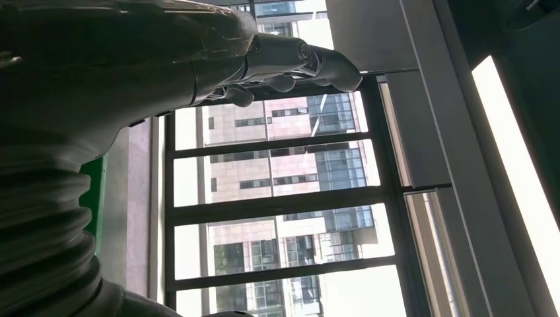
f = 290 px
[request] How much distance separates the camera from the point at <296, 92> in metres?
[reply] 3.59 meters
